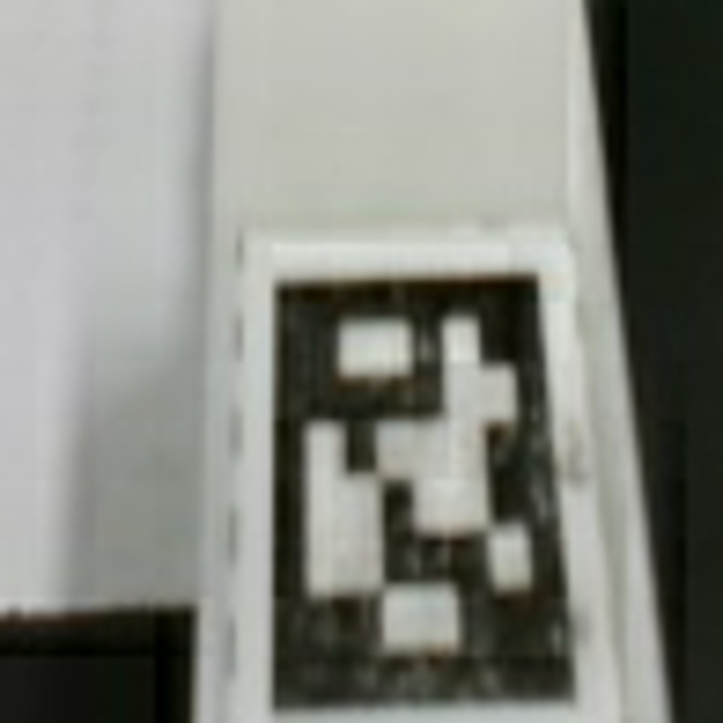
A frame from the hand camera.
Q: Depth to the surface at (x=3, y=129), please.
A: 13.5 centimetres.
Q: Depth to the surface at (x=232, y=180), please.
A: 8.9 centimetres.
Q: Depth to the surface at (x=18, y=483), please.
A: 11.9 centimetres.
